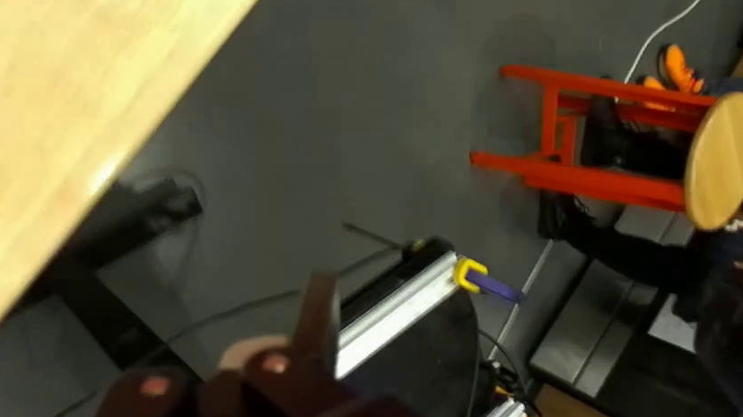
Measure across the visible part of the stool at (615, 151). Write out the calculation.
Physical size ≈ 40.4 cm
Edges: (604, 198), (632, 84)
Size in the image = √((632 − 604)² + (198 − 84)²) = 117 px
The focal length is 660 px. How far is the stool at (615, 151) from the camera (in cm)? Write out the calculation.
Depth = focal length × physical size / size in the image = 660 × 40.4 / 117 = 227.9 cm
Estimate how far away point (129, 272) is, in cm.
158.2
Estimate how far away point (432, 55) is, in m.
2.166
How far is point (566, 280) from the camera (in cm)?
340.7
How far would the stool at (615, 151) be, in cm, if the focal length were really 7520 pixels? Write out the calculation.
Depth = focal length × physical size / size in the image = 7520 × 40.4 / 117 = 2596.6 cm
